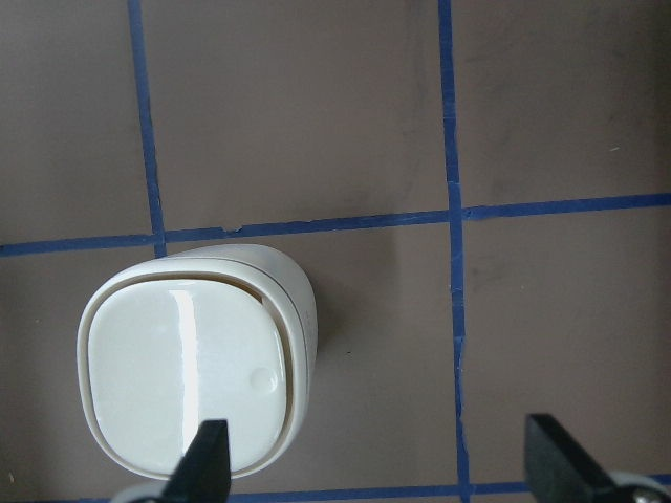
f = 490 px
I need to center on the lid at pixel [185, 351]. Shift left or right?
Left, judging by the image.
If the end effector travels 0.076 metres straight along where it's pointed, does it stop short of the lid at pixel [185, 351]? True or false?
true
